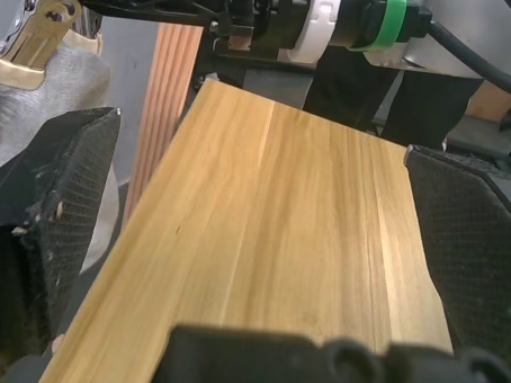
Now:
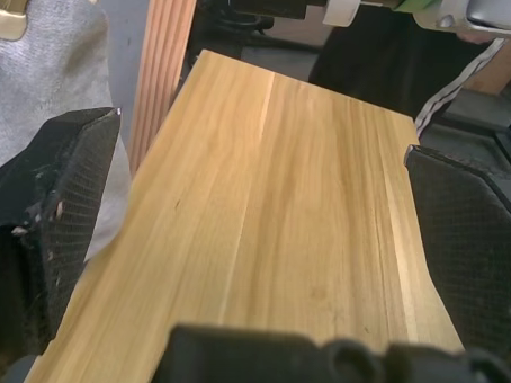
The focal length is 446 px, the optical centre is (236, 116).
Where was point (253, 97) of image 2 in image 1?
[253, 126]
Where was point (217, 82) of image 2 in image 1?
[219, 111]
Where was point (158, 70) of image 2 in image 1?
[162, 99]
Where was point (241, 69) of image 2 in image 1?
[242, 97]
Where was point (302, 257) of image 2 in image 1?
[295, 283]
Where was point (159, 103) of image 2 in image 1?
[163, 129]
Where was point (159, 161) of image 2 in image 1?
[161, 188]
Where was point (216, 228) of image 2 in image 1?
[214, 253]
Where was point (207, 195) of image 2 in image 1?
[207, 221]
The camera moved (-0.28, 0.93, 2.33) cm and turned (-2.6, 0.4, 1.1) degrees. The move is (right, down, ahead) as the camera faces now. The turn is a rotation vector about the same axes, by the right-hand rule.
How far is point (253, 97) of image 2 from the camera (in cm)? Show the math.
Same point in image 1: (253, 126)
Lens distortion: small
Without the rotation = (253, 126) rotated by (2.6, -0.4, -1.1) degrees = (250, 105)
Disparity in y = 105 − 97 = 8 px, too small to triangulate
Depth by eye ≈ 51.9 cm
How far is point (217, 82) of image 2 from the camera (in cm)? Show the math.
Same point in image 1: (219, 111)
Lens distortion: small
Without the rotation = (219, 111) rotated by (2.6, -0.4, -1.1) degrees = (216, 91)
Disparity in y = 91 − 82 = 9 px, too small to triangulate
Depth by eye ≈ 52.4 cm
